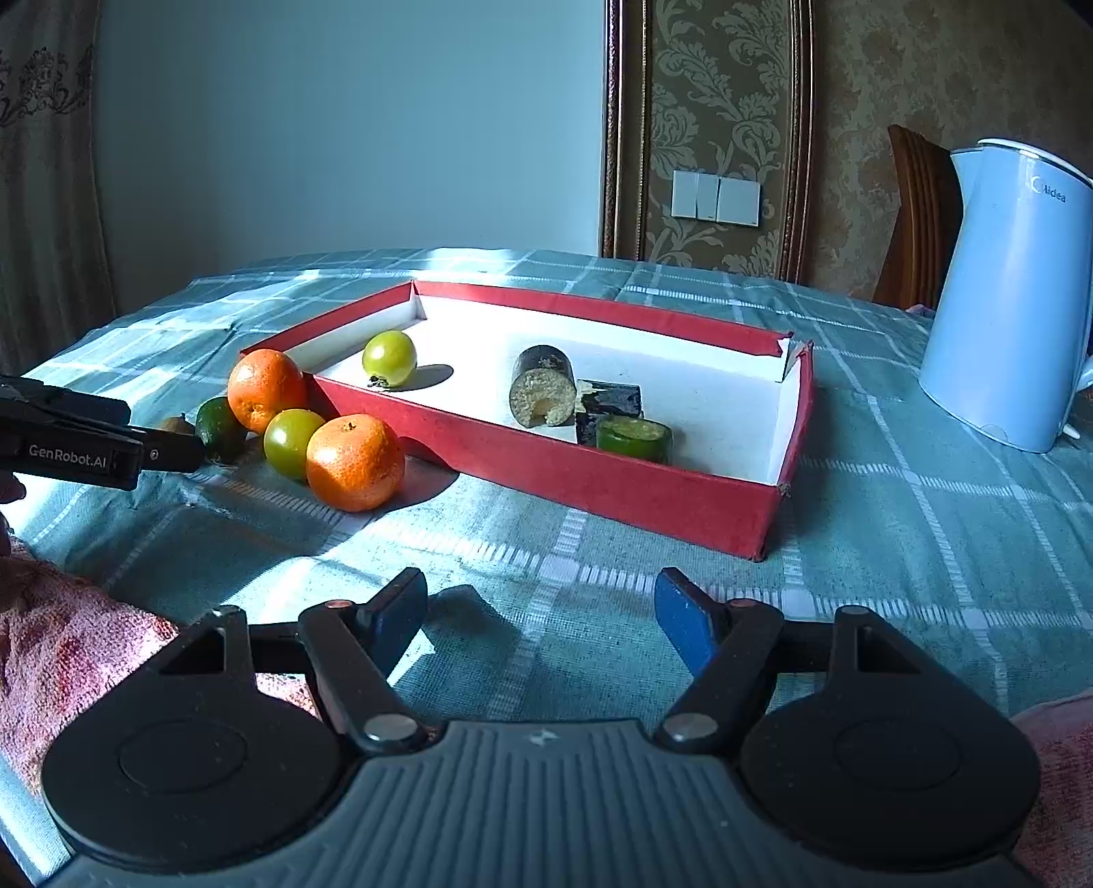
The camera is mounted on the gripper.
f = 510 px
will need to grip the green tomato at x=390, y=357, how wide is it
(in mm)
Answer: 34
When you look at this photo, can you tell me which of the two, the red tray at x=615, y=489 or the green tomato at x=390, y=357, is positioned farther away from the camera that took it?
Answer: green tomato
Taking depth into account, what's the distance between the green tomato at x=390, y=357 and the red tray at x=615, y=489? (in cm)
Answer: 16.7
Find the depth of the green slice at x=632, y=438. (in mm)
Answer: 196
